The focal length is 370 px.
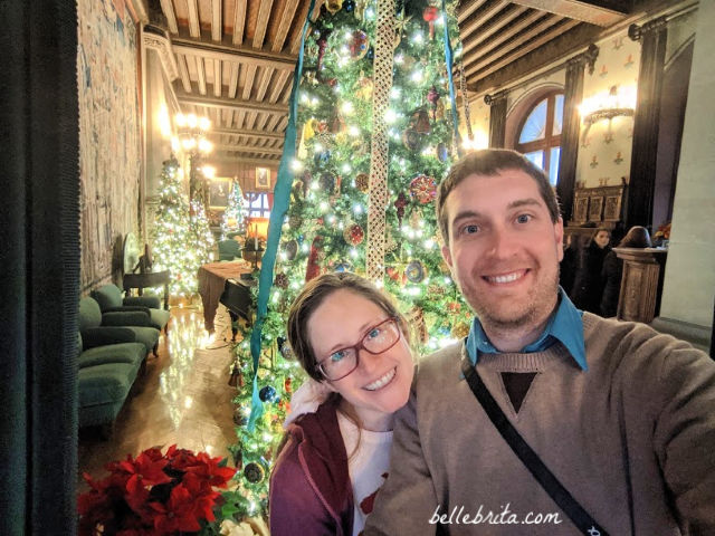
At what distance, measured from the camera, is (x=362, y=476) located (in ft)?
3.63

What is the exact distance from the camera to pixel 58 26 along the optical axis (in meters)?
0.51

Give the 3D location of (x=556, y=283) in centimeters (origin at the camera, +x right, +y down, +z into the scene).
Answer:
(60, 5, 110)

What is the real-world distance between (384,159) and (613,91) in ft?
20.5

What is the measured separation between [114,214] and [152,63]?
3.53m

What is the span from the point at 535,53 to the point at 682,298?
19.9ft

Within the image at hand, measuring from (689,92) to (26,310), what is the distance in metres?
5.49

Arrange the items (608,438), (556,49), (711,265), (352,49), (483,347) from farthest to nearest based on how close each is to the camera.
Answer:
(556,49), (711,265), (352,49), (483,347), (608,438)

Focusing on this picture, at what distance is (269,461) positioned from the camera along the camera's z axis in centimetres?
227

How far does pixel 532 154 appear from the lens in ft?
27.9

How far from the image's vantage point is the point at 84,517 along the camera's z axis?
1032mm

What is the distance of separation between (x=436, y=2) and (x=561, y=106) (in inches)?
282

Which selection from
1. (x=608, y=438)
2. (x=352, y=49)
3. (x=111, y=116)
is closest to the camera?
(x=608, y=438)

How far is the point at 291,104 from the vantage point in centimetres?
208

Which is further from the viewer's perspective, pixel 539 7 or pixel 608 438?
pixel 539 7

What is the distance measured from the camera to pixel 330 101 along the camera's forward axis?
7.06 ft

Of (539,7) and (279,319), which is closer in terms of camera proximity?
(279,319)

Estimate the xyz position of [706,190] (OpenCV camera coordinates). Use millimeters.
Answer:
(3521, -783, 3719)

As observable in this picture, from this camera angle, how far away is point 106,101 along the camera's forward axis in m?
4.74

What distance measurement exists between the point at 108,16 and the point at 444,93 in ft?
16.4

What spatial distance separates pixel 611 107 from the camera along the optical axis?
606 centimetres

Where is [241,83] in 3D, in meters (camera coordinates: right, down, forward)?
(-3.10, -4.96, 9.89)

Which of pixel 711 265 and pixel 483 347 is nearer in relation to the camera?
pixel 483 347
